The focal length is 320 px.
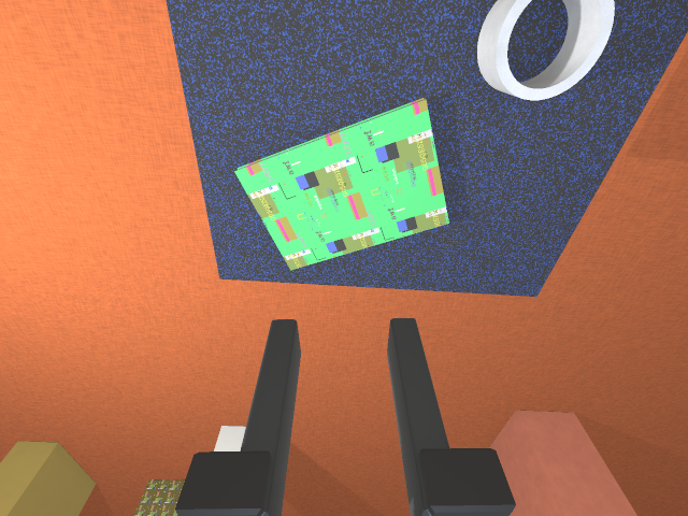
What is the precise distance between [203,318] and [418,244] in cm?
129.3

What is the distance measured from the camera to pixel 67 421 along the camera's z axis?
1.976 metres

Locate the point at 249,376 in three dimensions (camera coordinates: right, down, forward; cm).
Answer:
(-51.0, 64.4, 171.3)

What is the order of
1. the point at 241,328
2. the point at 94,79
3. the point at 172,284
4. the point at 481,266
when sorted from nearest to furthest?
the point at 481,266 < the point at 94,79 < the point at 172,284 < the point at 241,328

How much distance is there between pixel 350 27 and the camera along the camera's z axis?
307mm

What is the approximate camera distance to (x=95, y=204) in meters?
1.127

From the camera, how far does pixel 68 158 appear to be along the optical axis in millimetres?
1033

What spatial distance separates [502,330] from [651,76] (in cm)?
136.5

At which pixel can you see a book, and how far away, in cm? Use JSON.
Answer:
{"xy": [350, 187], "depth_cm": 38.7}

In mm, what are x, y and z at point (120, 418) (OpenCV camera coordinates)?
(-1381, 995, 1956)

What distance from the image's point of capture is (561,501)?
153.3cm

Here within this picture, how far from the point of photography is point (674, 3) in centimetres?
29.7

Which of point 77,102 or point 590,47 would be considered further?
point 77,102

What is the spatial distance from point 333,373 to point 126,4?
162.9 centimetres

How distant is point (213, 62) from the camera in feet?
1.060

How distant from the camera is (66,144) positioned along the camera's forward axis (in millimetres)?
1007

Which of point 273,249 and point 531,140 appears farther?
point 273,249

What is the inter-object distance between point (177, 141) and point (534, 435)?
2.255 metres
